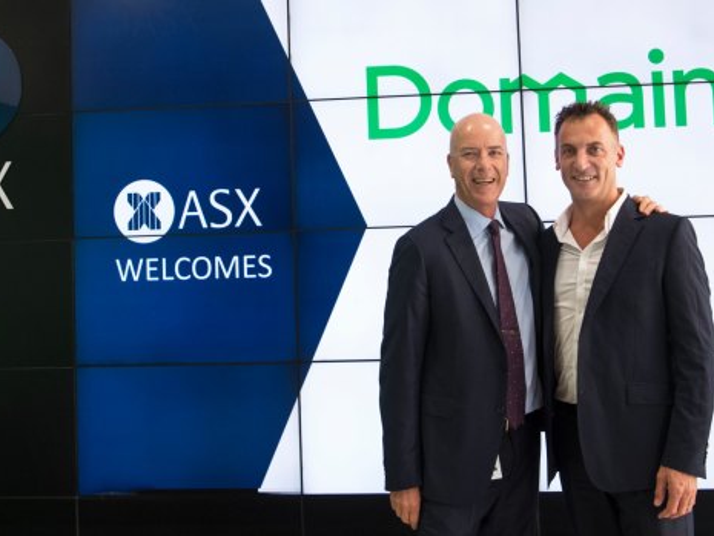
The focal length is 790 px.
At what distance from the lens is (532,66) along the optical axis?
12.8 ft

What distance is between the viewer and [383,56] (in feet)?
12.9

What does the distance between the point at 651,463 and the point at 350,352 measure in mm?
2005

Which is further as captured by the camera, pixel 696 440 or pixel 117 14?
pixel 117 14

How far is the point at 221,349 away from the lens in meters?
3.96

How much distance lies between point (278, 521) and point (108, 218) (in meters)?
1.75

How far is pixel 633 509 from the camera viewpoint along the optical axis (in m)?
2.14

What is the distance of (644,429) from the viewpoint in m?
2.08

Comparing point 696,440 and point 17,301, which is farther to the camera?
point 17,301

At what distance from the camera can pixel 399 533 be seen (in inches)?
154

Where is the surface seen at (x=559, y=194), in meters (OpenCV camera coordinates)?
(0.98, -0.36, 3.88)

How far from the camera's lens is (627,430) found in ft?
6.85

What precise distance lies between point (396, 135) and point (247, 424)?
1618mm

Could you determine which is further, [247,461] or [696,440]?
[247,461]

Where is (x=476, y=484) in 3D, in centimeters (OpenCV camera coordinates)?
(32, 58, 214)

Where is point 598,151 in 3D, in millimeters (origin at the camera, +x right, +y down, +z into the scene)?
(652, -316, 2162)

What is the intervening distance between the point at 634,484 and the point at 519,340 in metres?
0.47

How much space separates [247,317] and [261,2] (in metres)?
1.58

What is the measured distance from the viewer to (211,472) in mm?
3978

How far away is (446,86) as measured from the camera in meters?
3.90

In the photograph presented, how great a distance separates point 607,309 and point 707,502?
7.40 ft
